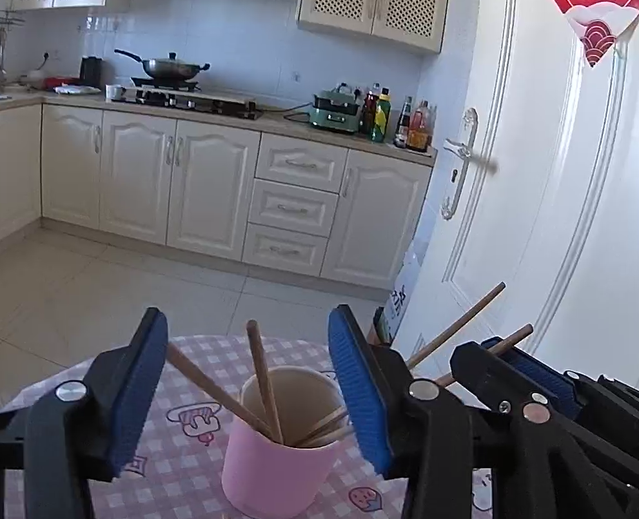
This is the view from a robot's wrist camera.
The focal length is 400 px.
Operator: Find the distance between the spot at pixel (5, 178) and the camera.
A) 0.91 m
B) 1.46 m
Robot: B) 1.46 m
Operator: is the camera less than 4 m away from the spot at pixel (125, 220)
A) No
B) Yes
Robot: B) Yes
Operator: Need to know how much deeper the spot at pixel (313, 274) is than the spot at pixel (371, 419).
A) 1.16 m
B) 1.92 m
Robot: B) 1.92 m
Operator: Estimate depth: the spot at pixel (47, 64).
A) 4.30 m
B) 20.68 m
C) 1.96 m
D) 9.43 m
Robot: C) 1.96 m
Operator: So how far away from us is the spot at pixel (120, 242) in this picture?
A) 3.52 m
B) 1.95 m
C) 1.08 m
Robot: B) 1.95 m
Operator: The spot at pixel (227, 238) — depth?
A) 1.12 m
B) 3.36 m
C) 1.94 m
Robot: C) 1.94 m
